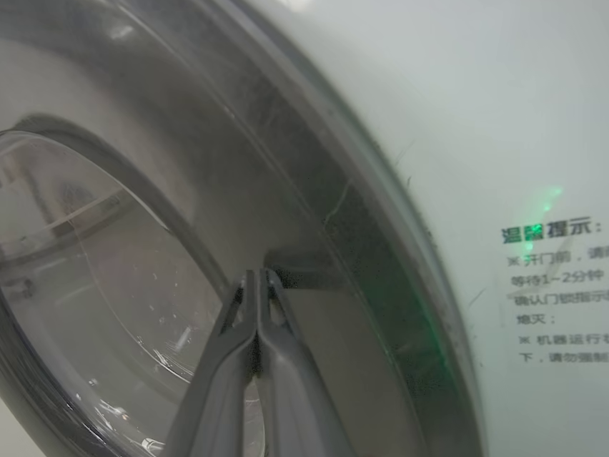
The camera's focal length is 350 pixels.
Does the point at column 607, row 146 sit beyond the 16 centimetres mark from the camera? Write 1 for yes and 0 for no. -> 0
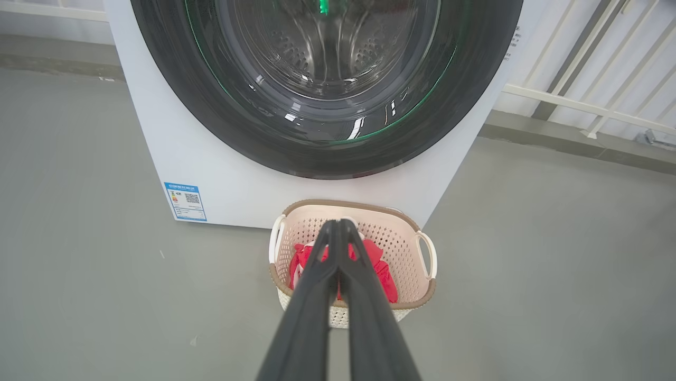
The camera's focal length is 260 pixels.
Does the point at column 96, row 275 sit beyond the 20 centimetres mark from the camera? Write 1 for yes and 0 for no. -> 1
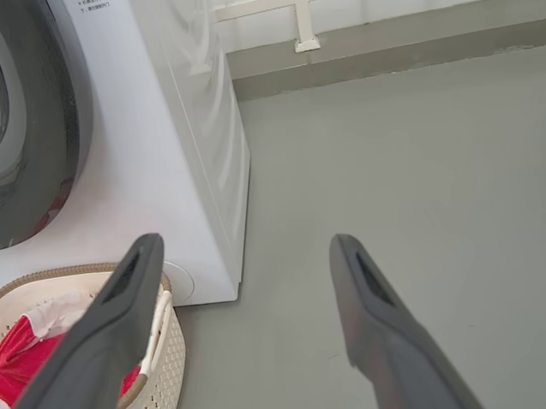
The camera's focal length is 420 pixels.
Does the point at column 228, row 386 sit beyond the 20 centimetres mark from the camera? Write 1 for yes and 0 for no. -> 1
